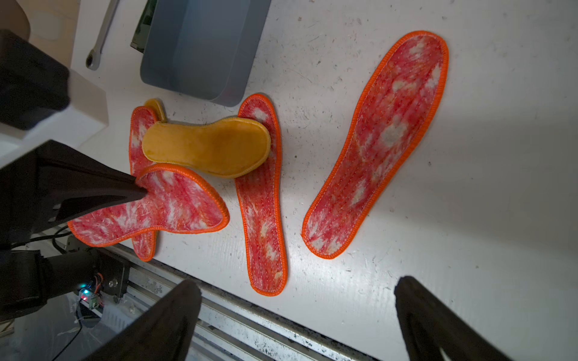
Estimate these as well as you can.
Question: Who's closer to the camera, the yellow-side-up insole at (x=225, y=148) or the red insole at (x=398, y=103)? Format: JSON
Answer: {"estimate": "red insole"}

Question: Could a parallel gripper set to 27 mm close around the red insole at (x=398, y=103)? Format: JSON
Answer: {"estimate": false}

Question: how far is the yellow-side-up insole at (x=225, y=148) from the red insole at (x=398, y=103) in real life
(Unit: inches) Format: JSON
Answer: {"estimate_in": 8.5}

